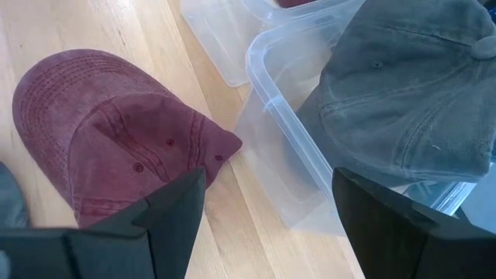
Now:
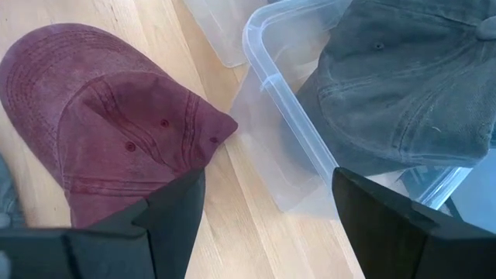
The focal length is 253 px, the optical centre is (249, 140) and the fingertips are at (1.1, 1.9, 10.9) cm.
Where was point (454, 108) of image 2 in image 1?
[453, 127]
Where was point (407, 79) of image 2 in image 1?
[406, 97]
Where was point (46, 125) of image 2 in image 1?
[57, 147]
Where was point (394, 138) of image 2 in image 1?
[395, 156]
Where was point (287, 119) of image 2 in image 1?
[289, 137]
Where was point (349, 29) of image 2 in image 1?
[349, 48]
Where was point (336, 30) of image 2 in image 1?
[336, 50]
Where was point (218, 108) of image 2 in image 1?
[222, 126]
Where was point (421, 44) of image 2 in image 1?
[418, 62]
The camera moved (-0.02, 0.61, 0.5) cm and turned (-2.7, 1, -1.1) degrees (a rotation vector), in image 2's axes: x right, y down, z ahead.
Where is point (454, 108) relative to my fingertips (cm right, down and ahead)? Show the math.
In image 1: (453, 127)
Lens distortion: small
Corrected for the turn = (453, 127) rotated by (2.7, -1, 1.1) degrees = (447, 119)
Disparity in y = 119 - 108 = 11 px
Pixels from centre = 119 - 140 = -21 px
Depth = (focal length * move down - pixels from centre * move ahead) / disparity = (253 * 0.61 - (-21) * 0.5) / 11 = (154.33 - (-10.5)) / 11 = 164.83 / 11 = 15.0 cm
Right of the camera: about 12.4 cm
Down from the camera: about -1.9 cm
Offset = (right, down, depth) - fingertips = (12.4, -1.9, 15.0) - (1.1, 1.9, 10.9) = (11.3, -3.8, 4.1) cm
Between the fingers? no
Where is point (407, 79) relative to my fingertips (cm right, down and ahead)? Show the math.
In image 1: (406, 97)
Lens distortion: small
Corrected for the turn = (406, 97) rotated by (2.7, -1, 1.1) degrees = (402, 88)
Disparity in y = 88 - 79 = 9 px, too small to triangulate
Depth by eye: about 19.5 cm
Right of the camera: about 12.3 cm
Down from the camera: about -4.8 cm
Offset = (right, down, depth) - fingertips = (12.3, -4.8, 19.5) - (1.1, 1.9, 10.9) = (11.2, -6.7, 8.6) cm
Between the fingers? no
